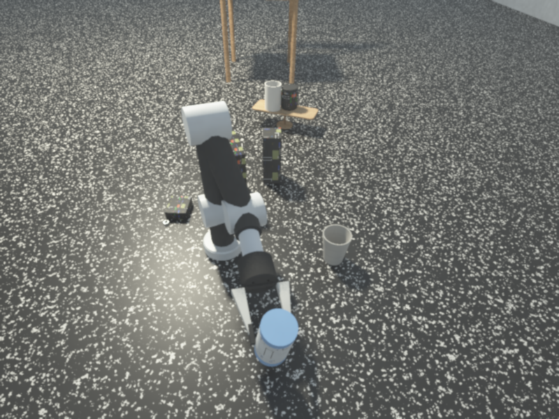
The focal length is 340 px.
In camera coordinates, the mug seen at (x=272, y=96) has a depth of 151 cm.
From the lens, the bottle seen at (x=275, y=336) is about 61 cm away.
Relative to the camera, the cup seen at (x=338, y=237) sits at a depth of 100 cm.
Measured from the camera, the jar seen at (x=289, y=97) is 152 cm away.
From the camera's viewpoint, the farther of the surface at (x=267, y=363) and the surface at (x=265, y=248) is the surface at (x=265, y=248).
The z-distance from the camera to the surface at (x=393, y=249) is 104 cm.
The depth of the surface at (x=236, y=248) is 99 cm.
